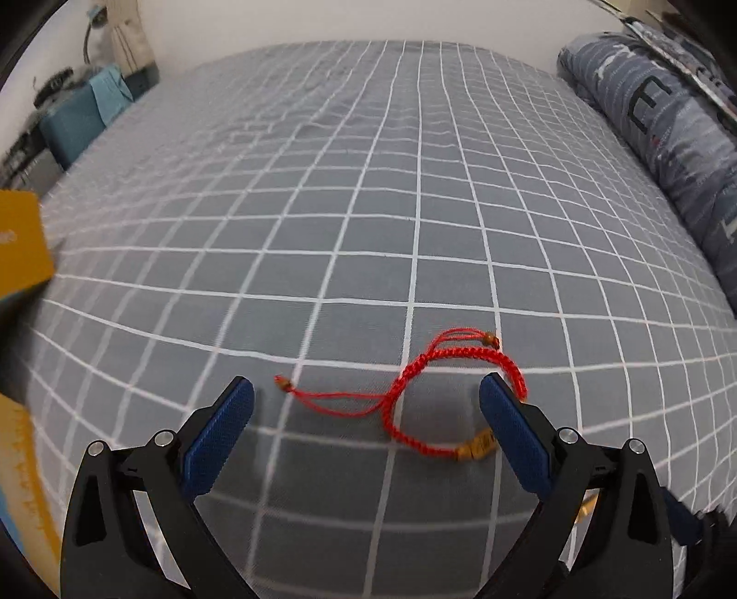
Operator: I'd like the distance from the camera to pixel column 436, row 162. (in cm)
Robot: 25.3 cm
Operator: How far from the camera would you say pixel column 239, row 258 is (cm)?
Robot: 17.6 cm
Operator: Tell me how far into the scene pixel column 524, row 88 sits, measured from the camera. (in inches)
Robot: 17.0 in
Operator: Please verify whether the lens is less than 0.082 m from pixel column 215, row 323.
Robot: No
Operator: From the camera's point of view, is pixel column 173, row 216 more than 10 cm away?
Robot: Yes
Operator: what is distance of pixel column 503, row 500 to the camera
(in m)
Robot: 0.092 m
